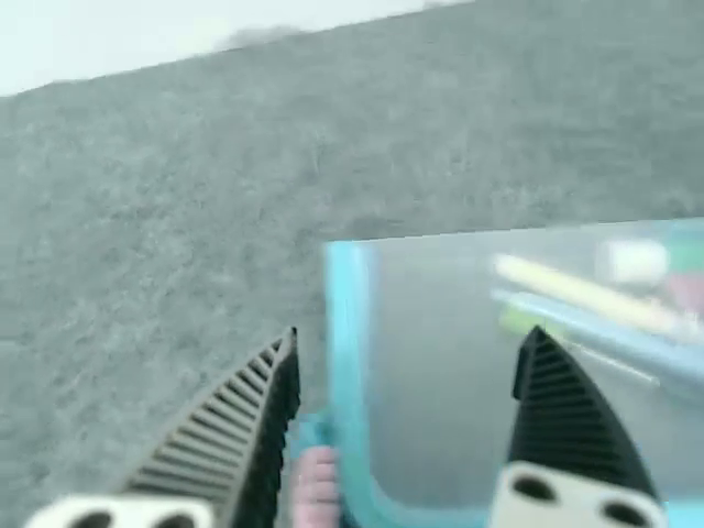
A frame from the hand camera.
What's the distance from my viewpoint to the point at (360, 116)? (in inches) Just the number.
12
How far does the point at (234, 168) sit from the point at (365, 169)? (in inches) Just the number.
3
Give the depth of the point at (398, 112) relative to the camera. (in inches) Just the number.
12
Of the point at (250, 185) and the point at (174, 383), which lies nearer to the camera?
point at (174, 383)
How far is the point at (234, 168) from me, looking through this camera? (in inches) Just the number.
11
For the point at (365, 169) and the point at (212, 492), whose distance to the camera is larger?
point at (365, 169)
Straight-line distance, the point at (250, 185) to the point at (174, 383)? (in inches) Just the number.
5
